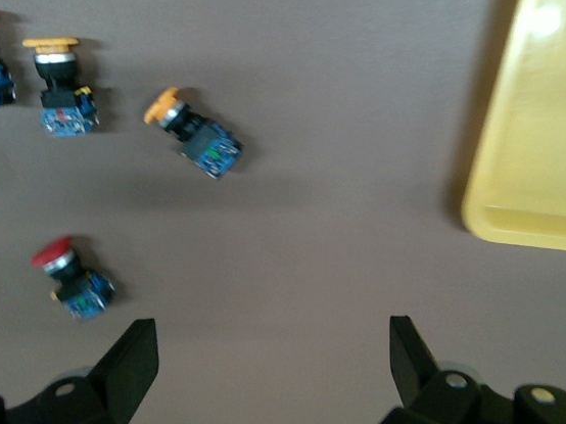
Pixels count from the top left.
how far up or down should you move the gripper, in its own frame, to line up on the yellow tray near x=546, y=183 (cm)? You'd move 3.3 centimeters up.
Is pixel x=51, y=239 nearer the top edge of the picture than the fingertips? Yes.
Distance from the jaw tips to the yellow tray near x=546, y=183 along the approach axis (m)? It's 0.210 meters.
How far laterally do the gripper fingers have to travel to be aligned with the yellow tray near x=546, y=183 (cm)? It comes to 24.6 centimeters right.
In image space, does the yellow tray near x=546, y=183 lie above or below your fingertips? The yellow tray near x=546, y=183 appears above the fingertips in the image.
